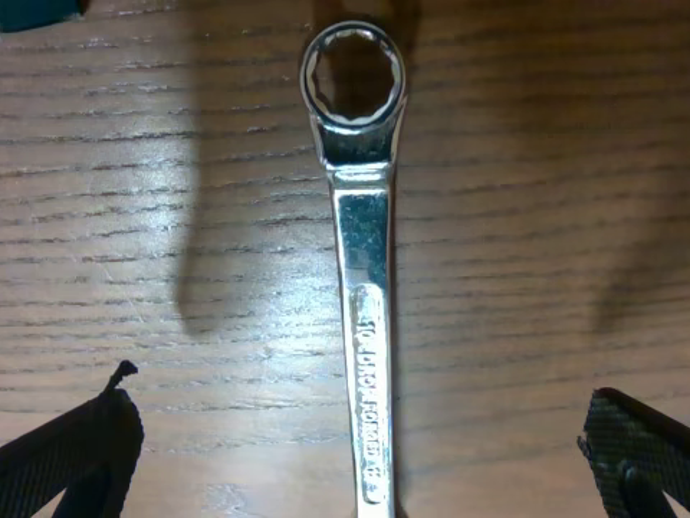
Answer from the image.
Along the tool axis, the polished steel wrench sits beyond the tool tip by 0.005 meters.
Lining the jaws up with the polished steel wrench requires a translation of 0.000 meters left and 0.056 meters up.
